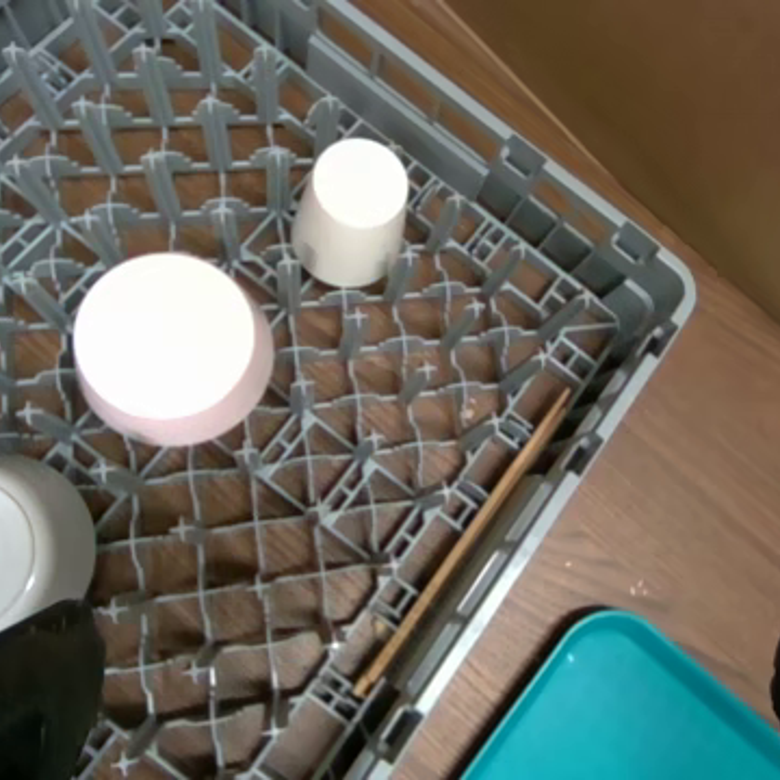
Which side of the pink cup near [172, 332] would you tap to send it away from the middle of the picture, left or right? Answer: Right
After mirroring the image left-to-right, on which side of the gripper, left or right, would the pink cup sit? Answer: Right
